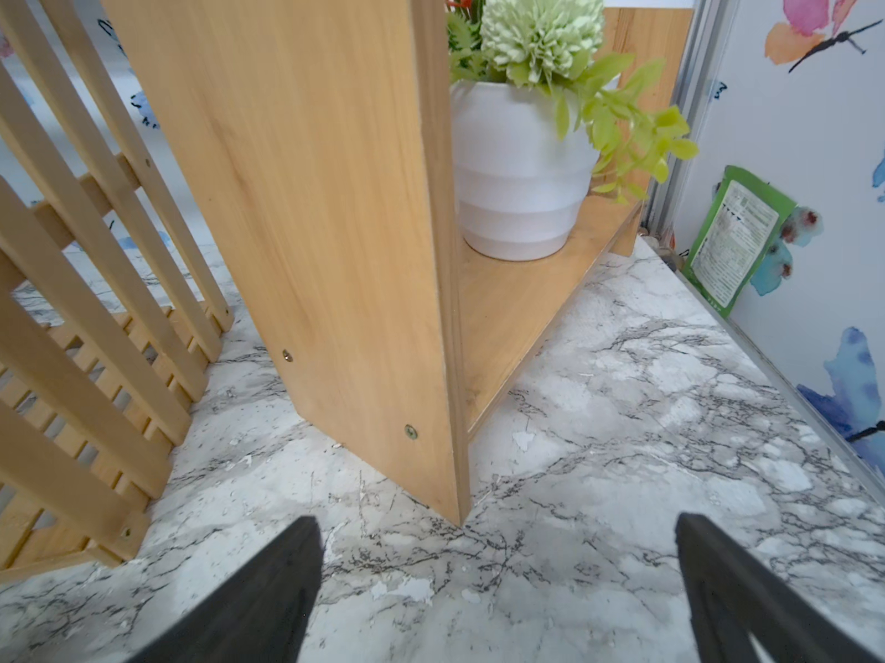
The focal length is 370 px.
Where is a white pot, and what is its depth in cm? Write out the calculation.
Position in the image: (522, 173)
Edge pixels: (523, 88), (529, 259)
Size in pixels = √((529 − 523)² + (259 − 88)²) = 171 px
Actual size ≈ 11.2 cm
Distance from the camera = focal length × actual size ÷ size in pixels = 370 × 11.2 ÷ 171 = 24.2 cm
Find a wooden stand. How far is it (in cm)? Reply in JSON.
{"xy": [301, 104], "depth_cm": 11.3}
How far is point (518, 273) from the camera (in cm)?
28.4
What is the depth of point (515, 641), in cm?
18.3
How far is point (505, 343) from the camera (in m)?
0.23
